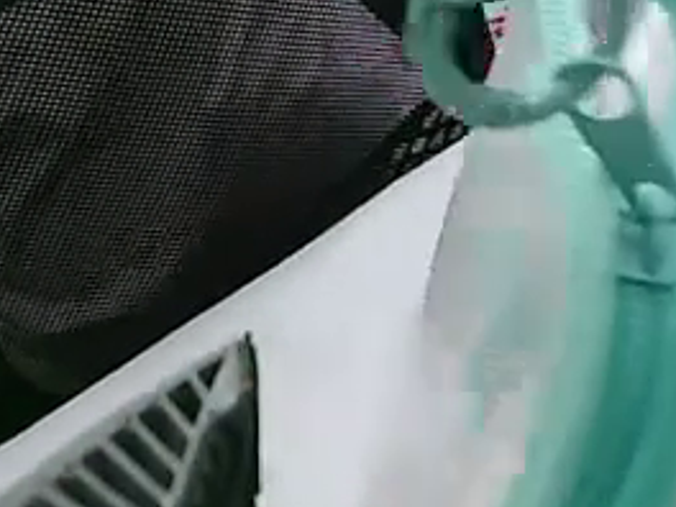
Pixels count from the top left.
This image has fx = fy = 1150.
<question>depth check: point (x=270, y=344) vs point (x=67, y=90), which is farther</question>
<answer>point (x=67, y=90)</answer>
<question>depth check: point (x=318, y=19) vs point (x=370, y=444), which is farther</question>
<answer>point (x=318, y=19)</answer>
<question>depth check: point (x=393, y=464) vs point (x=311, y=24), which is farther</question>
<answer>point (x=311, y=24)</answer>
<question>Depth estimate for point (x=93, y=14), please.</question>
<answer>0.580 metres</answer>
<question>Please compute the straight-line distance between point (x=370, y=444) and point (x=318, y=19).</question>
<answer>0.312 metres</answer>
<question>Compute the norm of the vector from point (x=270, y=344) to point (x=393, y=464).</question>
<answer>0.107 metres</answer>
